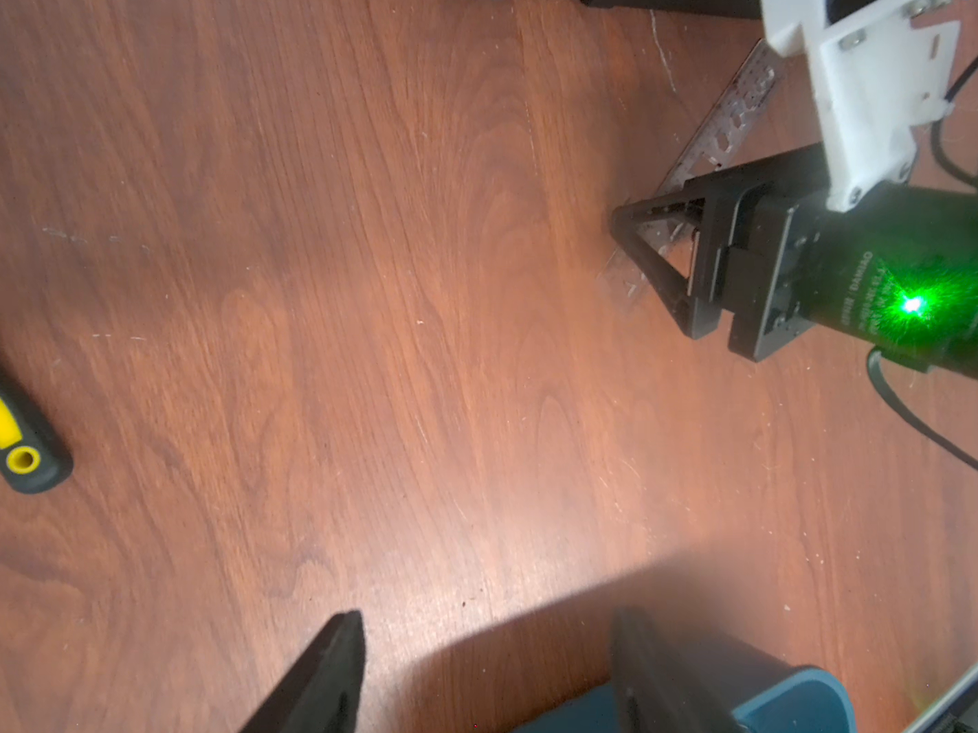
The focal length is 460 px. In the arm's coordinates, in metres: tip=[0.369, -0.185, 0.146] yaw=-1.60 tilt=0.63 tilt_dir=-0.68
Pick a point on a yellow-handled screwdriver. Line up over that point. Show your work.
Yellow-handled screwdriver: pixel (9, 426)
Going straight down, the gripper lands at: (380, 477)
Error right in the image ≈ -0.125 m
Error up in the image ≈ 0.030 m
Image right, in the arm's axes = (cos(yaw), sin(yaw)) = (cos(-1.60), sin(-1.60)) = (-0.029, -1.000)
Image up, in the arm's axes = (-sin(yaw), cos(yaw)) = (1.000, -0.029)
Move = error right × image right + error up × image up = -0.125 × (-0.029, -1.000) + 0.030 × (1.000, -0.029) = (0.034, 0.124) m
Target = tip + move = (0.369, -0.185) + (0.034, 0.124) = (0.403, -0.061) m
Distance to move = √(0.034² + 0.124²) = 0.129 m
Lined up to begin with (within 0.02 m)? 0.129 ≥ 0.02, so no
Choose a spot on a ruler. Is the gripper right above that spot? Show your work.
Ruler: pixel (669, 232)
Going straight down, the gripper lands at: (380, 477)
Error right in the image ≈ 0.154 m
Error up in the image ≈ 0.118 m
Image right, in the arm's axes = (cos(yaw), sin(yaw)) = (cos(-1.60), sin(-1.60)) = (-0.029, -1.000)
Image up, in the arm's axes = (-sin(yaw), cos(yaw)) = (1.000, -0.029)
Move = error right × image right + error up × image up = 0.154 × (-0.029, -1.000) + 0.118 × (1.000, -0.029) = (0.114, -0.157) m
Target = tip + move = (0.369, -0.185) + (0.114, -0.157) = (0.483, -0.342) m
Distance to move = √(0.114² + (-0.157)²) = 0.194 m
Lined up (within 0.02 m)? 0.194 ≥ 0.02, so no
